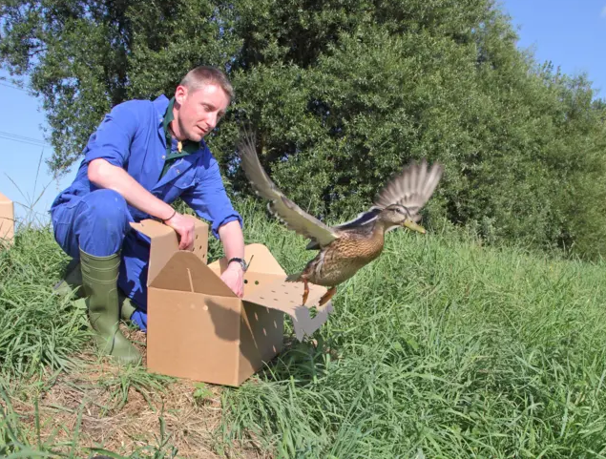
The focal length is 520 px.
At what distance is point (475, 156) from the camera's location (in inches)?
371

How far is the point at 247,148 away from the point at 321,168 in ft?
14.7

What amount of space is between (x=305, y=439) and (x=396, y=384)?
0.61m

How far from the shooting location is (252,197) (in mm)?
6523

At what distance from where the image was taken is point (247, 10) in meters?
6.39

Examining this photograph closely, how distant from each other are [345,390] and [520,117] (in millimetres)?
10233

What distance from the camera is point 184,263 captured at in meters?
2.31

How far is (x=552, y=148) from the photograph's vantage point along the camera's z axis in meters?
13.2

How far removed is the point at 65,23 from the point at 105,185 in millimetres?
6397

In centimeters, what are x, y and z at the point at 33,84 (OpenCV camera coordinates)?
(-396, -213, 759)

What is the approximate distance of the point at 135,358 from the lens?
2.59 metres

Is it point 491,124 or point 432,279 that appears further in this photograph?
point 491,124

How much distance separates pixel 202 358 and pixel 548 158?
43.0 feet

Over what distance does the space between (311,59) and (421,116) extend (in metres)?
1.81

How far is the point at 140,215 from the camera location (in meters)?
2.87

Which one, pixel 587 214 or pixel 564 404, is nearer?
pixel 564 404

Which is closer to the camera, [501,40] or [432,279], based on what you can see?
[432,279]

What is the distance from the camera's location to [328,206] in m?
6.94

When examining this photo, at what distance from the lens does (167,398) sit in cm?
240

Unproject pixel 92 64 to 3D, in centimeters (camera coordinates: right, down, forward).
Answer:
(-298, -233, 730)

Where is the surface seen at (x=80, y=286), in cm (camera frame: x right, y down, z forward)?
(-120, 31, 278)

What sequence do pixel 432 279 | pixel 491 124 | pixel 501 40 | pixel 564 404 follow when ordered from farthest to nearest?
pixel 501 40
pixel 491 124
pixel 432 279
pixel 564 404

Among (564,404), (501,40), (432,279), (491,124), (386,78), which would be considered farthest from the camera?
(501,40)
